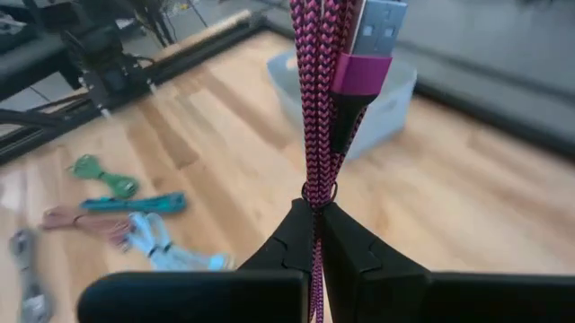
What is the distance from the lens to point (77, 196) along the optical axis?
0.466 meters

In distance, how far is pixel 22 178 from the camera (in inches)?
20.95

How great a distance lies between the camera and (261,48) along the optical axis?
0.701 m

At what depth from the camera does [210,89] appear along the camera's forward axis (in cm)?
61.8

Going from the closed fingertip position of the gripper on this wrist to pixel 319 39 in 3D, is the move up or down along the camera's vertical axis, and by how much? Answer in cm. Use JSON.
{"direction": "up", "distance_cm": 5.0}

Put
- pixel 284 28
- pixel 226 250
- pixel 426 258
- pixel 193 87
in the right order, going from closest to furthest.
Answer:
pixel 426 258
pixel 226 250
pixel 193 87
pixel 284 28

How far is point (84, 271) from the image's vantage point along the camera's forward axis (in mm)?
365

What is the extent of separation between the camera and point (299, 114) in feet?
1.409

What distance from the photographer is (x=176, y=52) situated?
29.65 inches

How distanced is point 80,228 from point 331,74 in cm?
47.4

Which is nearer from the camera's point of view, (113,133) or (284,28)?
(113,133)

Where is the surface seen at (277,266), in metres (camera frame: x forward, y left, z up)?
(0.060, 0.002, -0.022)

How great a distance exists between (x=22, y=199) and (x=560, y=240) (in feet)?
2.429

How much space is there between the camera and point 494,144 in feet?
1.223

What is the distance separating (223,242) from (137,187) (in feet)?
0.632

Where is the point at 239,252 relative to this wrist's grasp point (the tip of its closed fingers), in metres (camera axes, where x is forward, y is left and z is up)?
(0.232, 0.067, -0.088)

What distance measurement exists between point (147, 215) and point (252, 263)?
0.386 metres

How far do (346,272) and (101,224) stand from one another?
434 millimetres

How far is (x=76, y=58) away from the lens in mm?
567

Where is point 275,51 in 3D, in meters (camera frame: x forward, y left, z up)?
(0.675, 0.029, 0.254)

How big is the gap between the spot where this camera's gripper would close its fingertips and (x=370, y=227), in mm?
242

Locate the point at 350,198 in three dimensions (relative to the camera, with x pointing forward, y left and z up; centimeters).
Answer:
(36.2, -7.8, -4.6)

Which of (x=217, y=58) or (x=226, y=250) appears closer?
(x=226, y=250)

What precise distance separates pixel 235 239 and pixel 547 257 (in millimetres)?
316

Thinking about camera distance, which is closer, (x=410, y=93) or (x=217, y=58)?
(x=410, y=93)

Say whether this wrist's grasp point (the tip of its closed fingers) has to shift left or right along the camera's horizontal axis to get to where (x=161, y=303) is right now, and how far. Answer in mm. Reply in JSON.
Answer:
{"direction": "left", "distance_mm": 26}

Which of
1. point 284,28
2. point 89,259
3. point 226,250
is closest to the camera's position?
point 226,250
